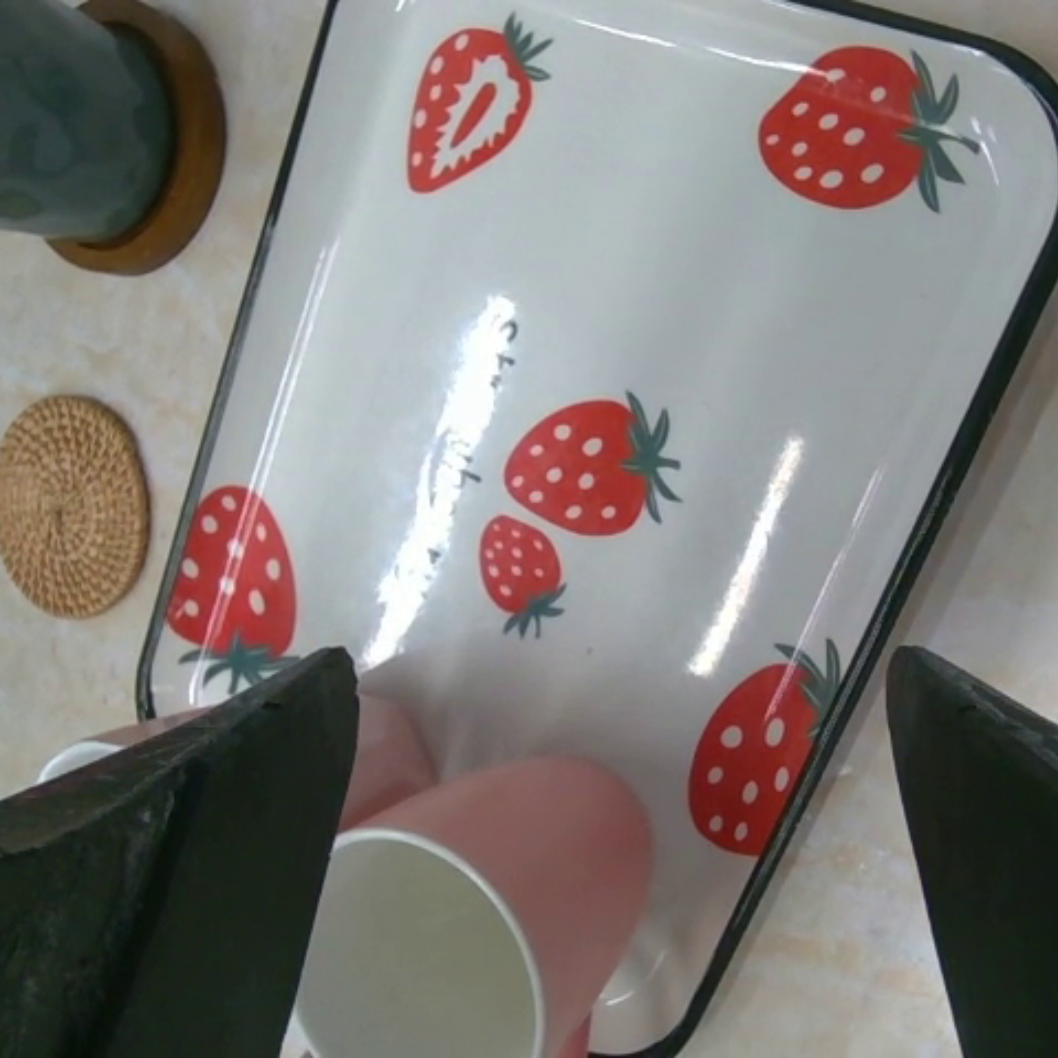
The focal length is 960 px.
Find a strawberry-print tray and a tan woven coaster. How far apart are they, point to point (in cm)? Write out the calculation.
Strawberry-print tray: pixel (668, 232), depth: about 31.0 cm
Tan woven coaster: pixel (65, 474), depth: about 42.1 cm
Gap across the image: about 27.5 cm
Depth gap = 42.1 - 31.0 = 11.1 cm
Distance = sqrt(gap across the image^2 + depth gap^2) = sqrt(27.5^2 + 11.1^2) = 29.7 cm
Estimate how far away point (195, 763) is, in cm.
9.5
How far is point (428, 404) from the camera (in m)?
0.350
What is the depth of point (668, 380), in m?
0.314
